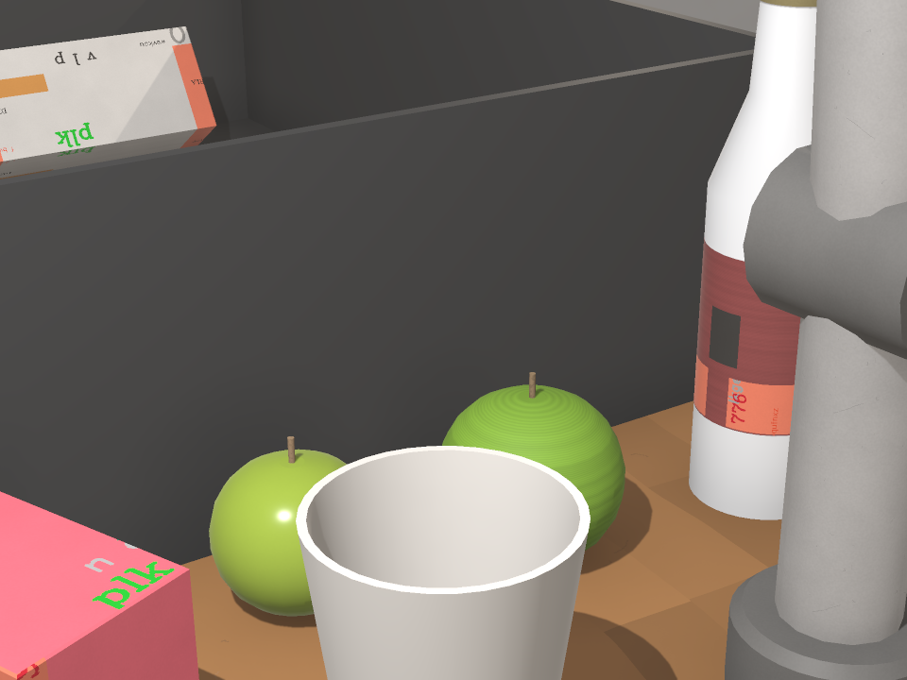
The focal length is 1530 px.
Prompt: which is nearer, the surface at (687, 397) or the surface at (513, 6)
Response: surface at (687, 397)

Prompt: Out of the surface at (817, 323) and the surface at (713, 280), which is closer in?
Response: surface at (817, 323)

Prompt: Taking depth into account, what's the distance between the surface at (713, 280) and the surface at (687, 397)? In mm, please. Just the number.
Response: 139

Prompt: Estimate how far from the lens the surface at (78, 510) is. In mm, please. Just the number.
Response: 583

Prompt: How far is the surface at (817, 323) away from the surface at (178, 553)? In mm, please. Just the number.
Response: 281

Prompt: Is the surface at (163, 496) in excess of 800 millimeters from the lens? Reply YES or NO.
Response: NO

